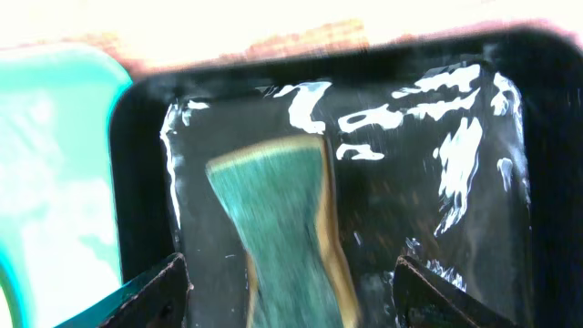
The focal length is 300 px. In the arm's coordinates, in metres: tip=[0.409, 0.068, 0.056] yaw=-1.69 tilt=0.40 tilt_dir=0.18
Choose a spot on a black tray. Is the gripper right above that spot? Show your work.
Black tray: pixel (531, 56)
Spot straight below the gripper: (303, 224)
Error right in the picture ≈ 0.092 m
Error up in the picture ≈ 0.076 m
Picture right, in the arm's axes = (cos(yaw), sin(yaw)) = (cos(-1.69), sin(-1.69)) = (-0.119, -0.993)
Picture up, in the arm's axes = (-sin(yaw), cos(yaw)) = (0.993, -0.119)
Move = error right × picture right + error up × picture up = 0.092 × (-0.119, -0.993) + 0.076 × (0.993, -0.119) = (0.065, -0.100) m
Target = tip + move = (0.409, 0.068) + (0.065, -0.100) = (0.474, -0.032) m
Distance to move = √(0.065² + (-0.100)²) = 0.119 m
Lined up (within 0.02 m)? 0.119 ≥ 0.02, so no
